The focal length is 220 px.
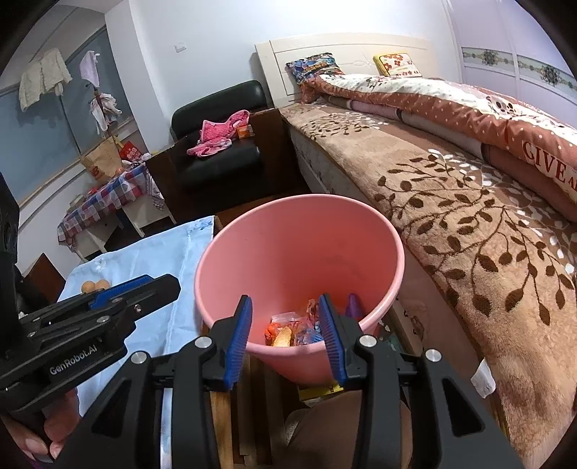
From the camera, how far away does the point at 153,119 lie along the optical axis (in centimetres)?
144.6

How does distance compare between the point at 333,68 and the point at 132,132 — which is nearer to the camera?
the point at 333,68

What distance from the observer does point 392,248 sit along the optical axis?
20.5 cm

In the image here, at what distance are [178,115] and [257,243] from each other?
1765mm

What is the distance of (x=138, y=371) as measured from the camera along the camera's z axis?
5.5 cm

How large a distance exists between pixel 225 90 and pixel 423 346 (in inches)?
76.61

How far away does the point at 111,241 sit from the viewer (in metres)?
1.686

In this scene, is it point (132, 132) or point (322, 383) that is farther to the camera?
point (132, 132)

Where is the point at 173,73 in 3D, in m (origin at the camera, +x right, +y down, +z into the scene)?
(-0.972, -1.475, 1.283)

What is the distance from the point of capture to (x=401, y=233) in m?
0.277

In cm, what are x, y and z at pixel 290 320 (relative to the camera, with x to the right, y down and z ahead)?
(0.6, 12.9, 36.7)

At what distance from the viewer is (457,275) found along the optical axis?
0.185m

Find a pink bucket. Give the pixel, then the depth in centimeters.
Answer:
(299,245), 34.1 centimeters

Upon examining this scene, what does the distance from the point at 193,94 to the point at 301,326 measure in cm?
198.2

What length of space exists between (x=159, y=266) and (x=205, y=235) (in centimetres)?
9.8

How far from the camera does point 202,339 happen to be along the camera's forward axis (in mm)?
76

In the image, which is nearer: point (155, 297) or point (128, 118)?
point (155, 297)

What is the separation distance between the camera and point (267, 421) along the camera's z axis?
1.294 ft
